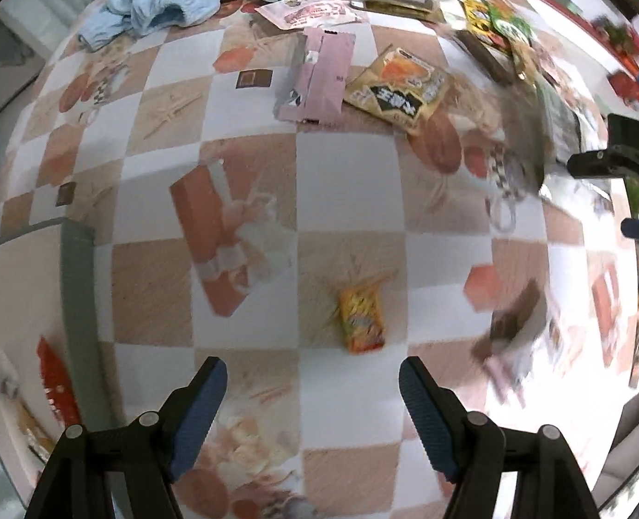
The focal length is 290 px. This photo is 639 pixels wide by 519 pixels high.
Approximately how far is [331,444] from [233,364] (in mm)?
81

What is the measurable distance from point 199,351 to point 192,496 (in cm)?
12.3

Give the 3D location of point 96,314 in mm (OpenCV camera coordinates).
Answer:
(-161, 36, 156)

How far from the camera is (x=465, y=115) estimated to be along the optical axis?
18.6cm

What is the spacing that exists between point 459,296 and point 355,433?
111 mm

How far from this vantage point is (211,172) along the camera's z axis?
0.562 feet

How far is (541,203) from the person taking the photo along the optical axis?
18.0 cm

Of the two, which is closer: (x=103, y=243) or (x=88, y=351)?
(x=88, y=351)

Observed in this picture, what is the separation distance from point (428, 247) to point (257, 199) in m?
0.110

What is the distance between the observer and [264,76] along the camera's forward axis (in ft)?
0.598

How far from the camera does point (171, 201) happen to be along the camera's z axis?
16.8 centimetres

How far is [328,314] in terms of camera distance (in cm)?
16.3

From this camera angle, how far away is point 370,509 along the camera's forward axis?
14.6cm

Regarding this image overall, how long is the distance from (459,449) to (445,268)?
128mm

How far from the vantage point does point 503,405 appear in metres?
0.159

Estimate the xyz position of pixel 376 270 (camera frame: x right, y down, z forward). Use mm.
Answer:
(34, 6, 167)

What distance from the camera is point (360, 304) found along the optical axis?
0.159 m

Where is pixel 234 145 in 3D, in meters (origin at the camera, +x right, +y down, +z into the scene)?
(-0.056, -0.077, 0.174)

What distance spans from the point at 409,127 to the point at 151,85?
21.2 centimetres

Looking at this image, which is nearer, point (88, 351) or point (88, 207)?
point (88, 351)
